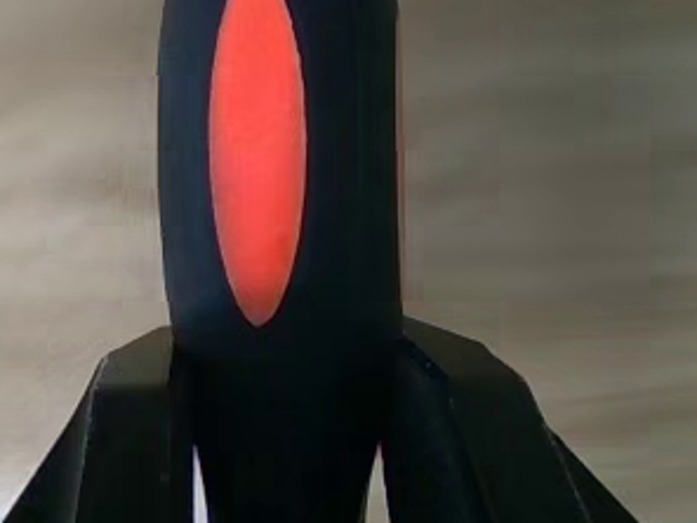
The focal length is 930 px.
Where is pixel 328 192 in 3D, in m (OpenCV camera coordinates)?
(-0.002, -0.006, 0.084)

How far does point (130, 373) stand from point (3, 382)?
0.236ft

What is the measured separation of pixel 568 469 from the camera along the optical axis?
7.4 cm

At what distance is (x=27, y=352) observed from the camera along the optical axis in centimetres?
14.4

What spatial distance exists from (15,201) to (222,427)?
75mm

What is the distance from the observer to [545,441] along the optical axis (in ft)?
0.25

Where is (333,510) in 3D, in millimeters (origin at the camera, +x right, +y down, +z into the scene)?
(-2, 24, 89)

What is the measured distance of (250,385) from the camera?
8.6 centimetres

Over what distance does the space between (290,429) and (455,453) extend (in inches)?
0.73

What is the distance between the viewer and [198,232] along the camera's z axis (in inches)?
3.42

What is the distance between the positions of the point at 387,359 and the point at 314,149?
2.1cm

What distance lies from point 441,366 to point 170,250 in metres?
0.03

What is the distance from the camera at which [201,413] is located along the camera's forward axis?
88mm

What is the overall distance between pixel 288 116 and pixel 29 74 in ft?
0.26

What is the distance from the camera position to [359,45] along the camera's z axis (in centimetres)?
8.5

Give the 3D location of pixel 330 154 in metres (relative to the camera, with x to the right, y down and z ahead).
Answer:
(-0.002, -0.010, 0.084)

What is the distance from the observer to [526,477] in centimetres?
7.2

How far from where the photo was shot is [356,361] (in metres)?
0.09
